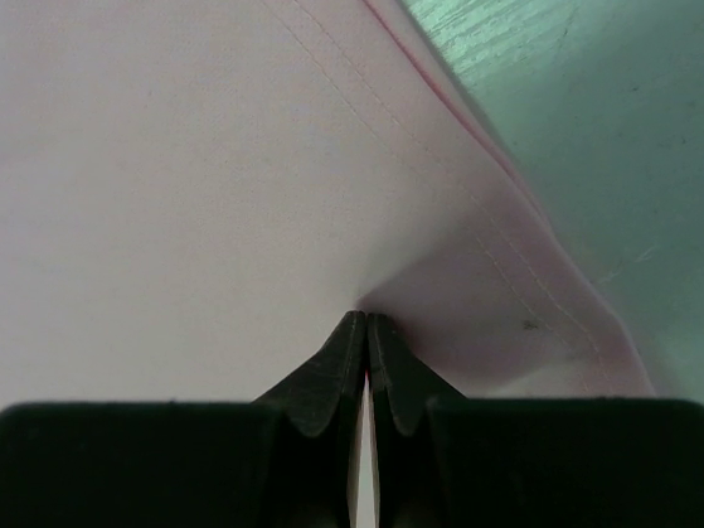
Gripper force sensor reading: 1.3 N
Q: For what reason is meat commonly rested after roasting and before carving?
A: Resting allows the meat to retain more of its juices when it is carved.
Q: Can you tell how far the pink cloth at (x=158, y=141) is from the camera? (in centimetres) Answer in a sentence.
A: The pink cloth at (x=158, y=141) has a depth from the camera of 14.7 centimeters.
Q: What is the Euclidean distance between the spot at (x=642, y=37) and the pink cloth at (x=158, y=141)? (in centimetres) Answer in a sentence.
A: The segment joining the spot at (x=642, y=37) and the pink cloth at (x=158, y=141) has a length of 12.6 centimeters.
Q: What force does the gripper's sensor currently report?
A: 1.3 N
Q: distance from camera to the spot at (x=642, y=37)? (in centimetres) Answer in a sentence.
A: The spot at (x=642, y=37) has a depth from the camera of 8.9 centimeters.
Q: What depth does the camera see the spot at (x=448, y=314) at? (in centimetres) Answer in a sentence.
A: The spot at (x=448, y=314) sits 13.9 centimeters from the camera.
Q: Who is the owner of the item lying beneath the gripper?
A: Cannot be determined from the photograph
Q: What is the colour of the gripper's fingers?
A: The gripper's fingers are black.
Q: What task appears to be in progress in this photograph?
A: Handling a piece of cloth
